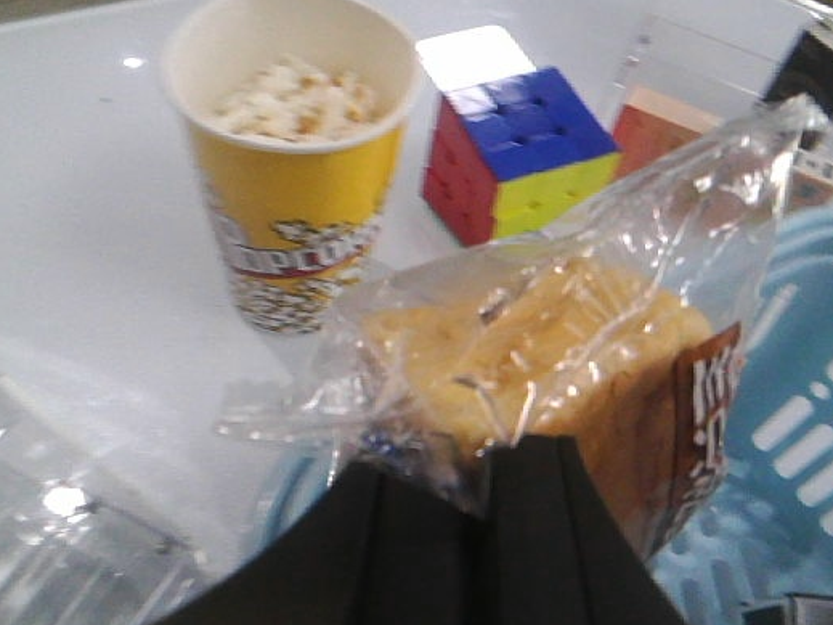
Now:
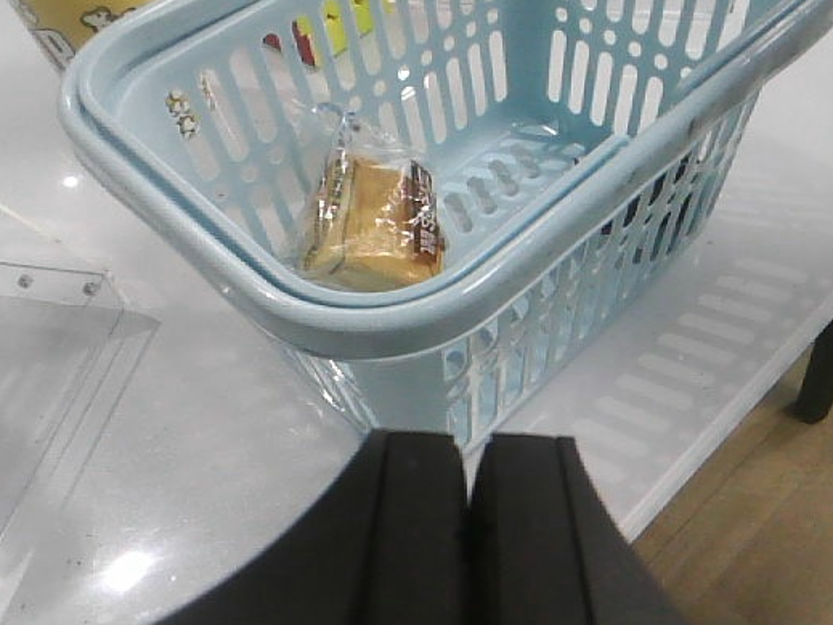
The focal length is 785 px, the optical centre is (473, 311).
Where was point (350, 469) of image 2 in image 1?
on the gripper
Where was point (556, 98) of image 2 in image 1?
[762, 442]
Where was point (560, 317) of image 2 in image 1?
out of view
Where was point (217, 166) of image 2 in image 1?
hidden
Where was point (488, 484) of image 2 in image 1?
on the gripper
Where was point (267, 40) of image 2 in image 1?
hidden
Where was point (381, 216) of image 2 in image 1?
hidden
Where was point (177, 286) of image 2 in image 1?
hidden
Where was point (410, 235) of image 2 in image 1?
out of view
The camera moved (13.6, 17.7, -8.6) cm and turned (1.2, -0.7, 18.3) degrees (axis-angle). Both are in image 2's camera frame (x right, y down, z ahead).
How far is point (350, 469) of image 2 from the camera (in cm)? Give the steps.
Match in image 1: it moves with the camera, so can't triangulate
Depth ≈ 10.1 cm
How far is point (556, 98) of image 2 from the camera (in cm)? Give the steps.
Match in image 1: (762, 442)
Lens distortion: small
With the camera's turn undone = (762, 442) rotated by (-1.2, 0.7, -18.3) degrees = (803, 360)
Shift in y = 360 - 98 = 262 px
Pixels from centre = 360 - 311 = 49 px
Depth = (focal length · move down - pixels from centre · move ahead) / shift = (785 · 17.7 - 49 · (-8.6)) / 262 = (13894.5 - (-421.4)) / 262 = 14315.9 / 262 = 54.6 cm
